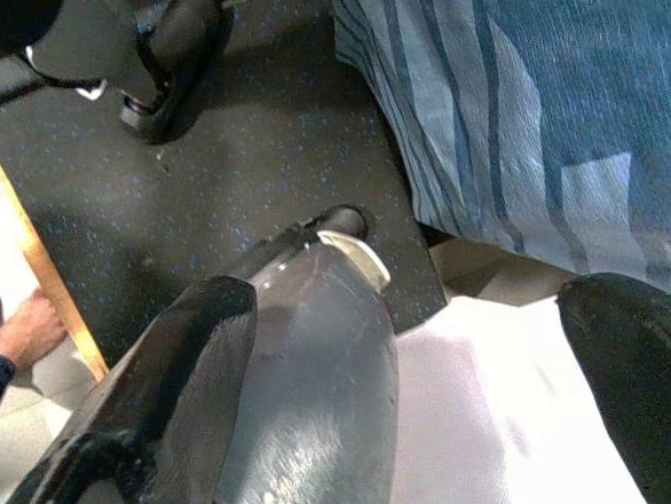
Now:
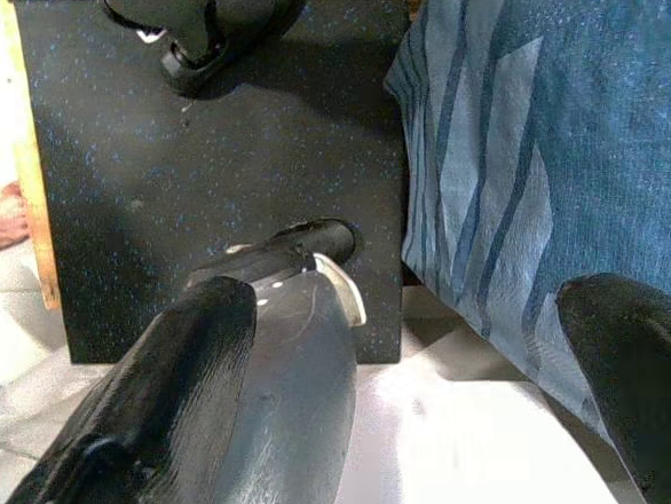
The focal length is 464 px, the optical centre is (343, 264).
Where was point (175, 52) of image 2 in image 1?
[130, 104]
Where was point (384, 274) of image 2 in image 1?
[404, 241]
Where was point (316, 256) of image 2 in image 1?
[320, 233]
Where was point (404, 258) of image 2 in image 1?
[419, 218]
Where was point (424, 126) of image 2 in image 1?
[383, 71]
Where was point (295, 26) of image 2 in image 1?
[233, 37]
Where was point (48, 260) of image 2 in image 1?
[88, 342]
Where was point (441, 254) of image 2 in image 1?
[447, 189]
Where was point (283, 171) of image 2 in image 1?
[272, 178]
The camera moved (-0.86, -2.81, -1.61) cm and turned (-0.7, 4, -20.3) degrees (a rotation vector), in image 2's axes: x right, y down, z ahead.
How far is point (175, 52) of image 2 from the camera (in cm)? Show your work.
Same point in image 1: (130, 104)
Lens distortion: small
With the camera's turn undone = (130, 104) rotated by (0.7, -4, 20.3) degrees = (162, 21)
Disparity in y = 21 - 52 = -31 px
Pixels from centre = 21 - 264 = -243 px
Depth = (focal length × move down - pixels from centre × move ahead) / disparity = (464 × (-2.81) - (-243) × (-1.61)) / (-31) = (-1303.84 - 391.23) / (-31) = -1695.07 / (-31) = 54.7 cm
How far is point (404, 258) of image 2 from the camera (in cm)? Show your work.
Same point in image 1: (419, 218)
Lens distortion: small
With the camera's turn undone = (419, 218) rotated by (0.7, -4, 20.3) degrees = (399, 236)
Disparity in y = 236 - 258 = -22 px
Pixels from centre = 236 - 264 = -28 px
Depth = (focal length × move down - pixels from centre × move ahead) / disparity = (464 × (-2.81) - (-28) × (-1.61)) / (-22) = (-1303.84 - 45.08) / (-22) = -1348.92 / (-22) = 61.3 cm
